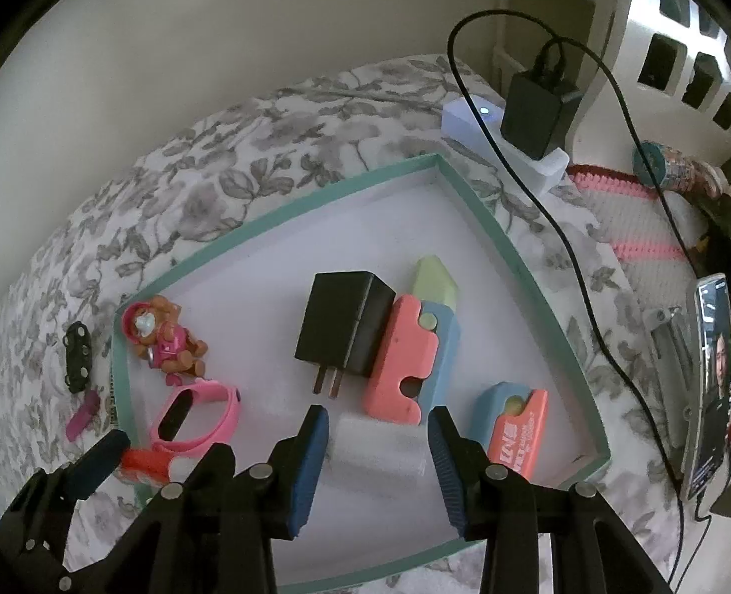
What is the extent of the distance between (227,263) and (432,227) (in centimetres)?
15.4

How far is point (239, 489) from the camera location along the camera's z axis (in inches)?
2.55

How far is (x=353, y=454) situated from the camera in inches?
5.25

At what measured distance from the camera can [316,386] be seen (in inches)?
6.46

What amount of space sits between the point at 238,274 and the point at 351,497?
6.78 inches

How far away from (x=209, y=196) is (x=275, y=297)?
0.142m

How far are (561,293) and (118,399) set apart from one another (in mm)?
331

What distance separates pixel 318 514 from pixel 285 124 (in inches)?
14.06

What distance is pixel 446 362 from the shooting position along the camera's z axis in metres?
0.156

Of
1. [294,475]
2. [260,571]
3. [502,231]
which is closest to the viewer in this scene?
[260,571]

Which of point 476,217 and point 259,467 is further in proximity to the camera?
point 476,217

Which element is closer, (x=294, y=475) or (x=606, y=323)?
(x=294, y=475)

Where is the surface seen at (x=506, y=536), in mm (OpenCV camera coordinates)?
(30, 51, 46)

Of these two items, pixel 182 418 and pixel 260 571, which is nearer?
pixel 260 571

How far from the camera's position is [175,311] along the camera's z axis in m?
0.180

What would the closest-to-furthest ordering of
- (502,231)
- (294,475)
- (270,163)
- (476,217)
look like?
(294,475) → (502,231) → (476,217) → (270,163)

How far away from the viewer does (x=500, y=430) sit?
13.5 centimetres

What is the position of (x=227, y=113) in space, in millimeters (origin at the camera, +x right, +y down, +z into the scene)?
(-189, -258, 337)

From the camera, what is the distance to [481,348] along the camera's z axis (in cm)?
17.3

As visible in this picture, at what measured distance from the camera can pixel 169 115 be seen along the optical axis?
0.345 m

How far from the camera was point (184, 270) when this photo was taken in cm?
20.6

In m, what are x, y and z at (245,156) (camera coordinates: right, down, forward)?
(-0.125, -0.150, 0.282)

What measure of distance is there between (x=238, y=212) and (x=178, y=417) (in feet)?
0.577
